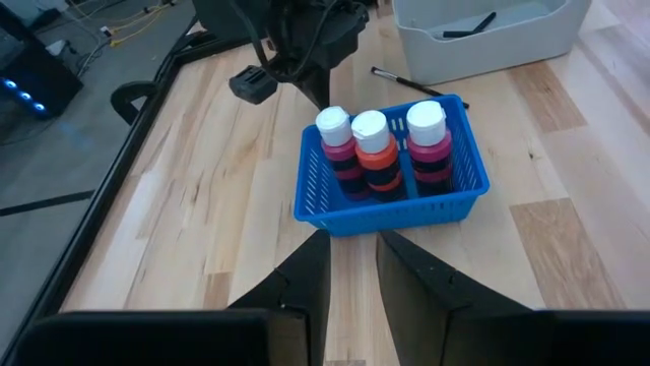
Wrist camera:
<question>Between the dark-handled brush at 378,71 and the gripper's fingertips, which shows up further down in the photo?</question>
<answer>The gripper's fingertips.</answer>
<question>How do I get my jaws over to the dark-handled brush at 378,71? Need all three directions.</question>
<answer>Right: 2.3 inches, then up: 1.9 inches, then forward: 14.9 inches.</answer>
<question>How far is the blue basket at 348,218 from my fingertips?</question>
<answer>6.3 inches.</answer>
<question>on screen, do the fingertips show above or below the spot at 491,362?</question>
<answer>Above.</answer>
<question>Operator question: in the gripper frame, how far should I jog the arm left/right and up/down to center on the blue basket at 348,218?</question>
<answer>Right: 0.3 inches, then down: 2.4 inches.</answer>
